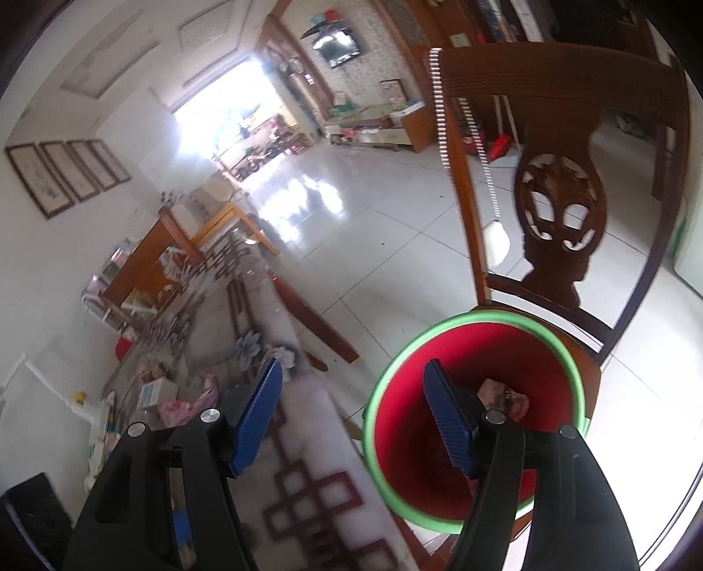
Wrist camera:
Find which of point column 553, row 169 and point column 548, row 211 lies farther from the camera.
point column 548, row 211

Compute the depth of point column 158, row 271 in camera coordinates. Report lengths in cm. Digits only.
71.0

what depth is point column 280, row 116 at
Report lengths in cm. Digits only.
418.6

Tell me the distance from the viewpoint to point column 512, row 248. Report lengths in cm. Digits only.
111.4

What is the direct line distance between point column 250, row 94 and point column 491, row 337 (cm)? Digits only.
543.1

